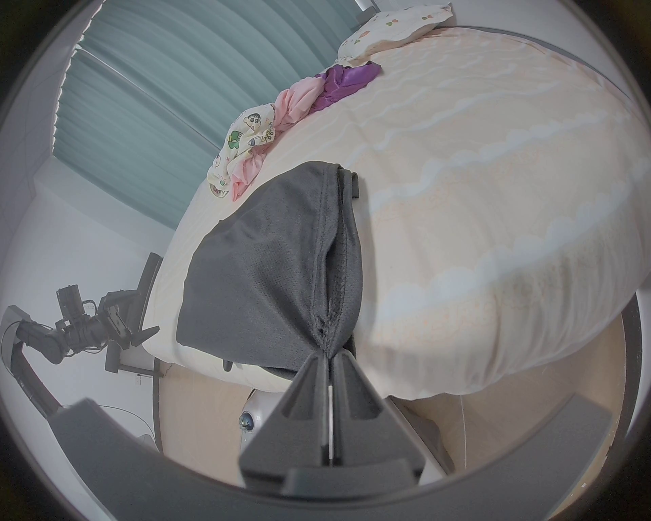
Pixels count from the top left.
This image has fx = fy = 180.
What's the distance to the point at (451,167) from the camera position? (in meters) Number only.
0.103

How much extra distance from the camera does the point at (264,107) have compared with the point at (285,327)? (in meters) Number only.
0.216

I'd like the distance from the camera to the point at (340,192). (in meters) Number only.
0.133

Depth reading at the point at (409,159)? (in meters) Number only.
0.128

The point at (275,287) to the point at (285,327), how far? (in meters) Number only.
0.029

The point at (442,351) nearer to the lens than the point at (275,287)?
yes

